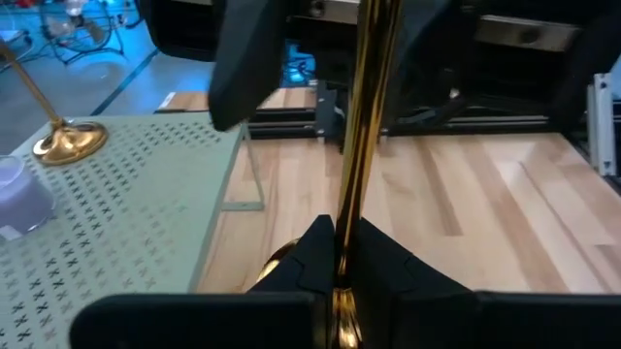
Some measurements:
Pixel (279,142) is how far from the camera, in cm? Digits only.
57.2
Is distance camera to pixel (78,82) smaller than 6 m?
yes
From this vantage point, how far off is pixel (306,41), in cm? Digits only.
13.8
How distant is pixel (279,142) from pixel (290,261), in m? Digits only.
0.510
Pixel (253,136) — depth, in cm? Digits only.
58.2
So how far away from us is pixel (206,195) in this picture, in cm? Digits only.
26.1
